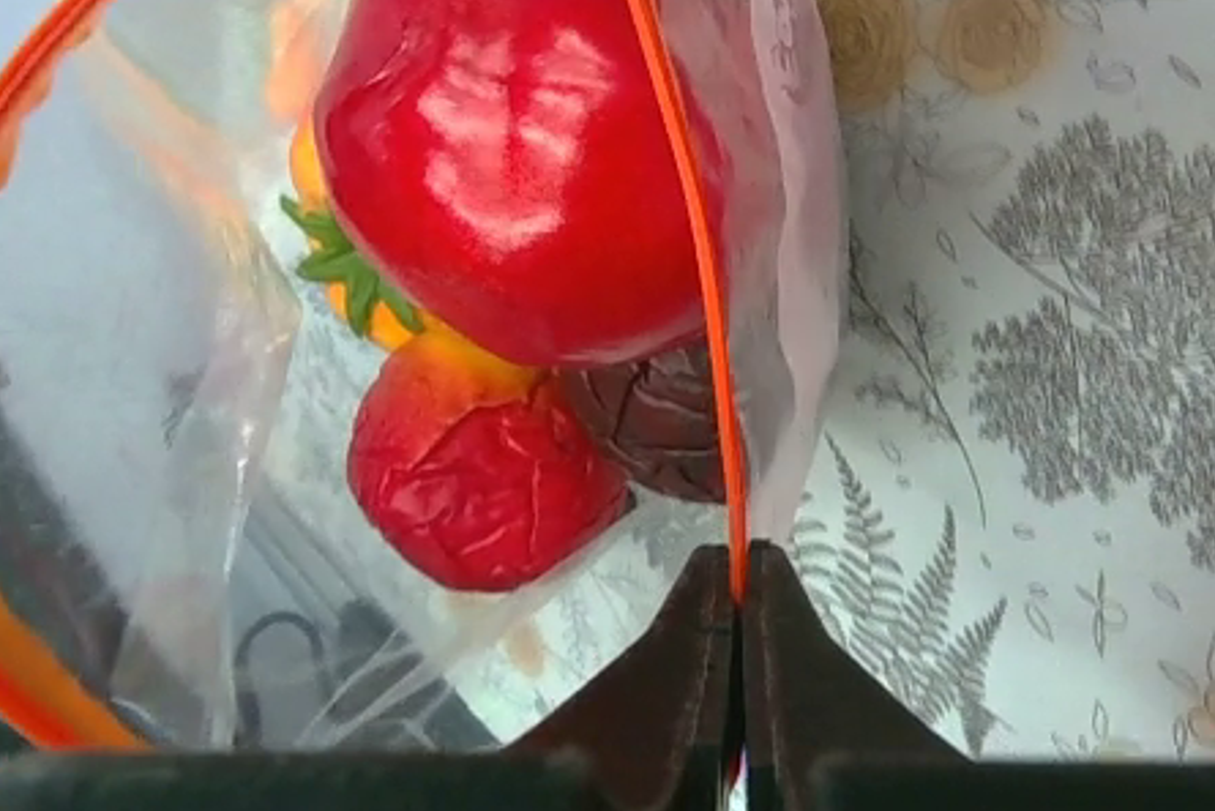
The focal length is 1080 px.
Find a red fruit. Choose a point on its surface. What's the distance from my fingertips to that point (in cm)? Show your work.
Where the fingertips would meet: at (741, 568), depth ≈ 14.9 cm
Red fruit: at (498, 165), depth ≈ 14.9 cm
Ahead = object depth - fingertip depth = 14.9 - 14.9 = 0.0 cm
Right of the fingertips ≈ -3.4 cm
Down from the fingertips ≈ -5.6 cm
Total distance = sqrt(ahead^2 + right^2 + down^2) = sqrt(0.0^2 + (-3.4)^2 + (-5.6)^2) = 6.6 cm
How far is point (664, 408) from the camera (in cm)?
22.2
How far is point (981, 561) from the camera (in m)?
0.28
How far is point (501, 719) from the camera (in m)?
0.48
